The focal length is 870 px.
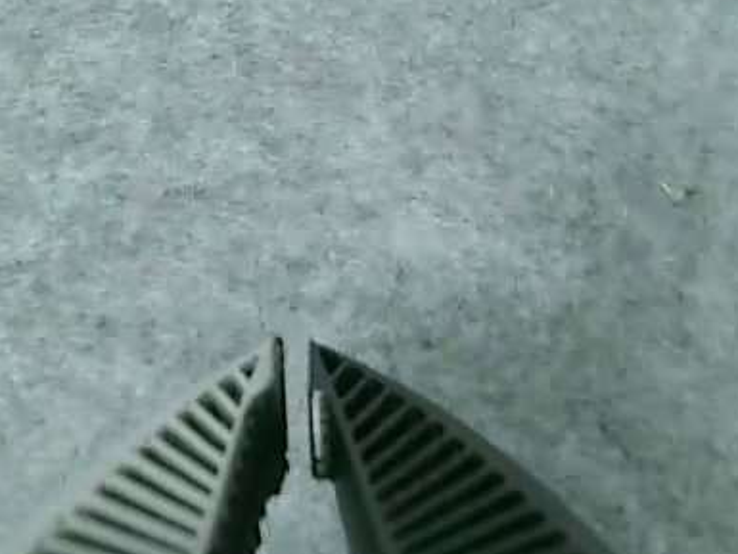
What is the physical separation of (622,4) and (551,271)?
0.062 m

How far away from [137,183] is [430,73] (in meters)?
0.065

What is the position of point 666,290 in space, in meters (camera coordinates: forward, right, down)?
(0.179, 0.060, 0.003)

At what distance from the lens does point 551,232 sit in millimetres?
178

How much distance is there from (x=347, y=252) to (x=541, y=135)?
4.8cm

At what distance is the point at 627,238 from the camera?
179mm

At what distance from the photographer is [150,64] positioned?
0.177 m

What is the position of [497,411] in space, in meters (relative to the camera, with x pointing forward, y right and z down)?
(0.170, 0.025, 0.026)

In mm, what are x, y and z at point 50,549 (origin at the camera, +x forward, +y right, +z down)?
(85, -30, 26)

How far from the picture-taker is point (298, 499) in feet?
0.524

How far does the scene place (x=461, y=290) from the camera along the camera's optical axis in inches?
6.86

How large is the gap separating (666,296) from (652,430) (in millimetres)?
27

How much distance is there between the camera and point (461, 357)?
172 mm

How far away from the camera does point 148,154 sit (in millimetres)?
173

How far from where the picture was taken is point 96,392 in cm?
16.3

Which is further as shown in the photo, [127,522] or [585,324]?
[585,324]

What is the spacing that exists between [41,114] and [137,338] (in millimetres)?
50

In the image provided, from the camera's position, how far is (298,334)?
0.555 feet

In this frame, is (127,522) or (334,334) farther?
(334,334)

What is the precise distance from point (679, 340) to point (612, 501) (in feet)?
0.114
